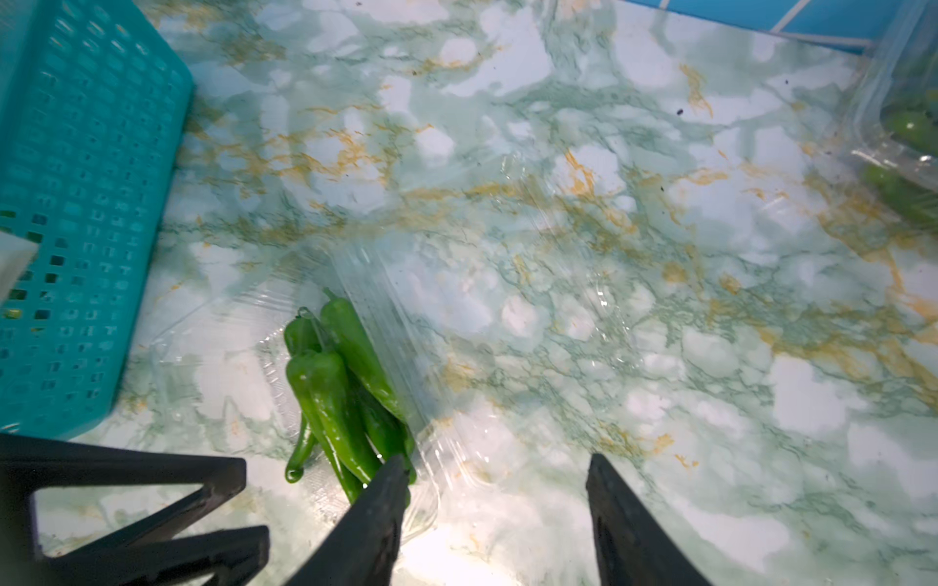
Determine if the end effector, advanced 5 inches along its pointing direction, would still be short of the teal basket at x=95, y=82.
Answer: yes
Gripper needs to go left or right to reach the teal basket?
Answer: left
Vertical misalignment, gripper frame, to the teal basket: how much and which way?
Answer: 4 inches up
